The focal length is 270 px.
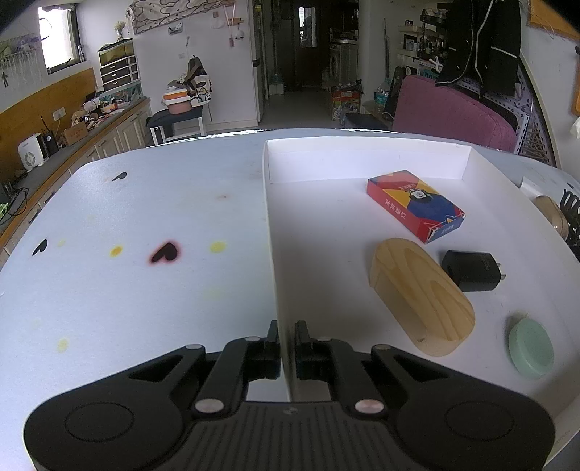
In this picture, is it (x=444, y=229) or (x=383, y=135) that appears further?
(x=383, y=135)

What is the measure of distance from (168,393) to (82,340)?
170mm

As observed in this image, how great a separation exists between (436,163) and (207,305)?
29.9cm

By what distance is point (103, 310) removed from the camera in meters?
0.18

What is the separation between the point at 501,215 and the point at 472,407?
283 millimetres

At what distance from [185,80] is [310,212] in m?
1.85

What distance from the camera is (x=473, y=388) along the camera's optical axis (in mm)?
58

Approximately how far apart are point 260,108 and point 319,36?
2033mm

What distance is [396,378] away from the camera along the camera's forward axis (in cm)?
6.8

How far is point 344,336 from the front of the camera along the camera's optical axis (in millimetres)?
166

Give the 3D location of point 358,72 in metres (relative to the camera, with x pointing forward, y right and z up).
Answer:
(2.249, 0.717, 2.012)

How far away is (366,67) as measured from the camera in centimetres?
194.2

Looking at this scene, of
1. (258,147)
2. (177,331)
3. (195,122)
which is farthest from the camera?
(195,122)

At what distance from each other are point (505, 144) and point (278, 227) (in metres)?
0.85

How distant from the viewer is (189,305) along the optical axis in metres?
0.19

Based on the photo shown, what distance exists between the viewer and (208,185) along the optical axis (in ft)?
0.97

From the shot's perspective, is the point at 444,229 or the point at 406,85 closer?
the point at 444,229

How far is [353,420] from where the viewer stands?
0.178ft

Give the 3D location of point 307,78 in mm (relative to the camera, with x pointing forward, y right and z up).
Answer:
(3476, 269, 2890)

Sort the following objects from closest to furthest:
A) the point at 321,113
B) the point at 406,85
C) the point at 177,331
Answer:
the point at 177,331
the point at 406,85
the point at 321,113

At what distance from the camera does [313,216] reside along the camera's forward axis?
0.25m

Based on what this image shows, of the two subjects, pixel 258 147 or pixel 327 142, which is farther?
pixel 258 147

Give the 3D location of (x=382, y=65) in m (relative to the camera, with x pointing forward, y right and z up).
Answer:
(1.849, 0.836, 1.795)
